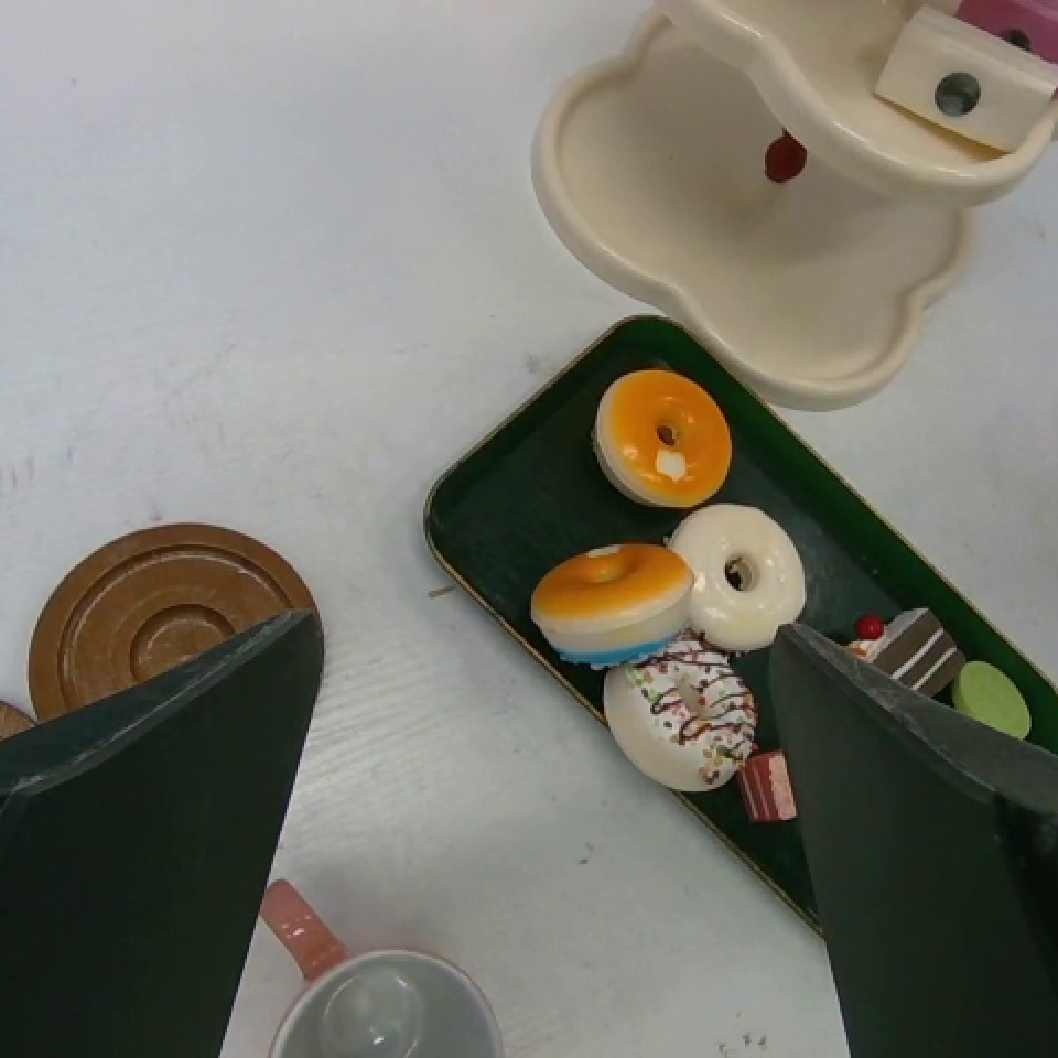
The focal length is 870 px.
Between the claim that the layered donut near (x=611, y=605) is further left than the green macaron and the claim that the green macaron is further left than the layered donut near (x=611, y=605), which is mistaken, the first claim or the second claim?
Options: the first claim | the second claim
the second claim
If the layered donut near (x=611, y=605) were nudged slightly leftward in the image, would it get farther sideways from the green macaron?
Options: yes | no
yes
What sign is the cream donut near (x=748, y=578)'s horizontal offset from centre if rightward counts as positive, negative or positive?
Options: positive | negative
positive
